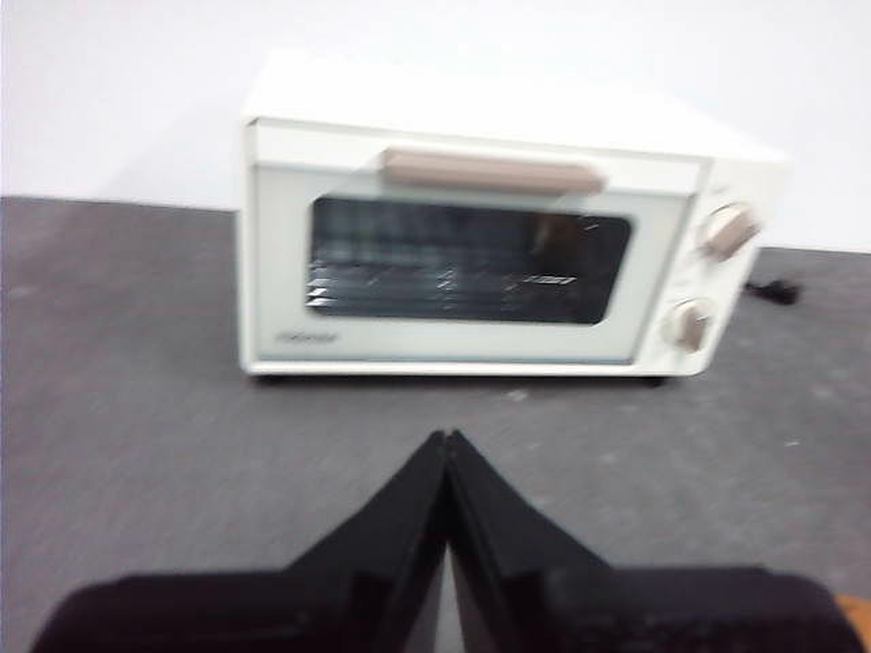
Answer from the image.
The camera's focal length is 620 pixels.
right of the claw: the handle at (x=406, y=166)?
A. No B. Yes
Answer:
A
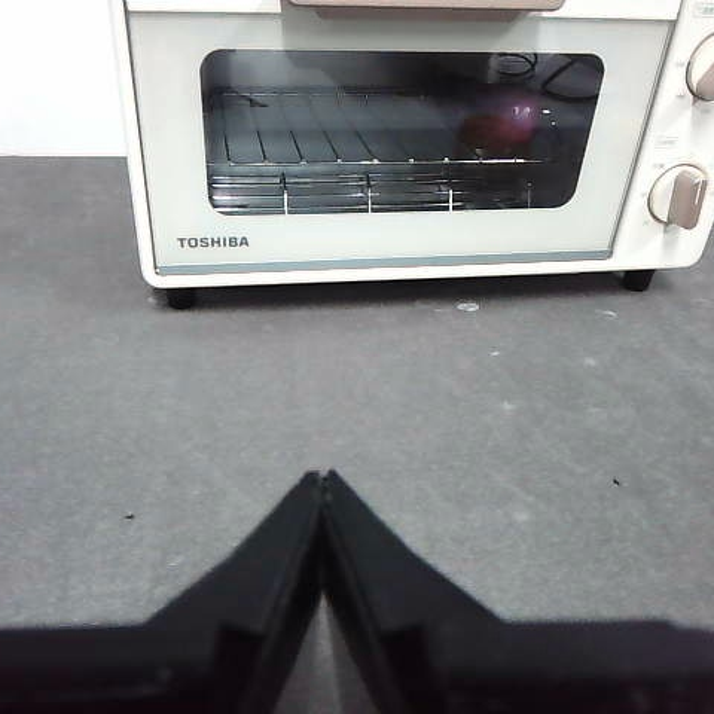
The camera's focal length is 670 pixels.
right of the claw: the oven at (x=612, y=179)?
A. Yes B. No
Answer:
A
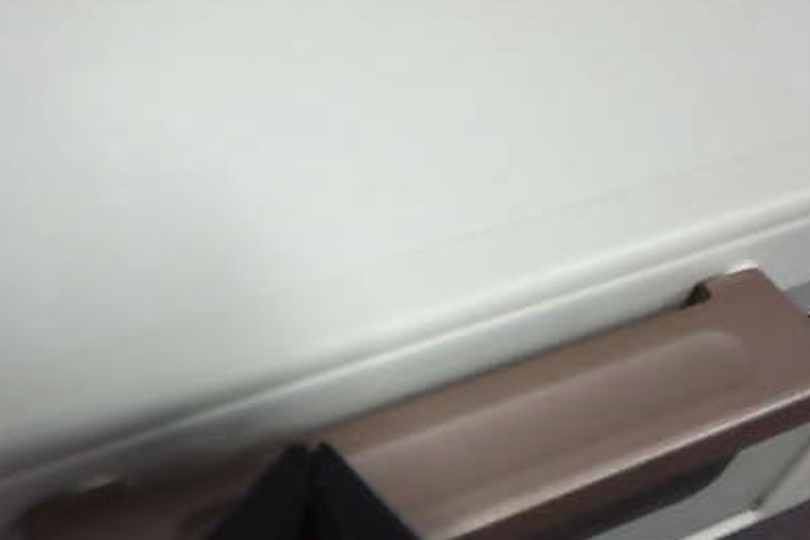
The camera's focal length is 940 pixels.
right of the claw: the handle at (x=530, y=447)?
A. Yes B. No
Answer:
A
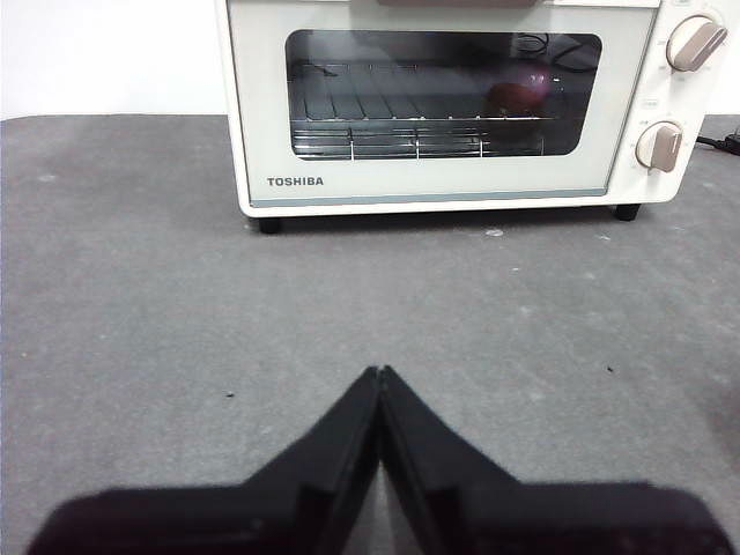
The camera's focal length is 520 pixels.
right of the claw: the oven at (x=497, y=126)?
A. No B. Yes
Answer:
B
